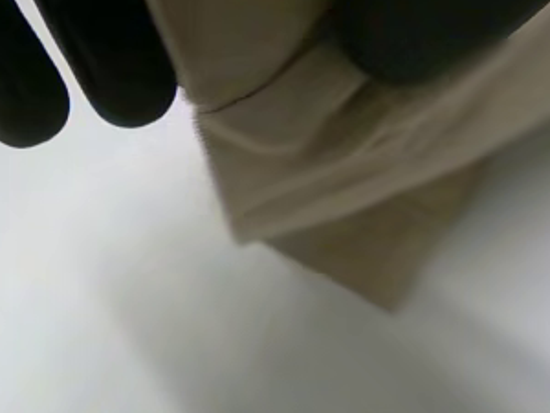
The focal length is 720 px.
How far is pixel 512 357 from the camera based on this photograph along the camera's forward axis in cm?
20.9

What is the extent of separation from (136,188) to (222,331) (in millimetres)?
104

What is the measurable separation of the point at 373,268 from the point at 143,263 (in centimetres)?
10.5

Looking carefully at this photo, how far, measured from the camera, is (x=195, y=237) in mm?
298

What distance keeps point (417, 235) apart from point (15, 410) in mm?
172

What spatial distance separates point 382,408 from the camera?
0.217m

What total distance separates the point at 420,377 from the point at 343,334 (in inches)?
1.16

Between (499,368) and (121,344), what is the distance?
142 mm

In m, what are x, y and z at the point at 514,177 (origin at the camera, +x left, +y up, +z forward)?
(-0.078, 0.010, 0.242)

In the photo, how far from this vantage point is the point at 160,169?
33.9 centimetres

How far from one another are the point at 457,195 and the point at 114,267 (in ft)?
0.485

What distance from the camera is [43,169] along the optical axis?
39.0 cm

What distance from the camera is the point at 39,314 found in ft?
1.035

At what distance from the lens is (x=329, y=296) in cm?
24.8

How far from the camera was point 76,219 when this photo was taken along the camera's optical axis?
0.347 m

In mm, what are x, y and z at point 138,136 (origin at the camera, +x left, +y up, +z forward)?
(71, 36, 366)

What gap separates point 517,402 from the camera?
202 mm

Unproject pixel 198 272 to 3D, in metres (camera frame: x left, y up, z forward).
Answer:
(0.030, -0.026, 0.286)
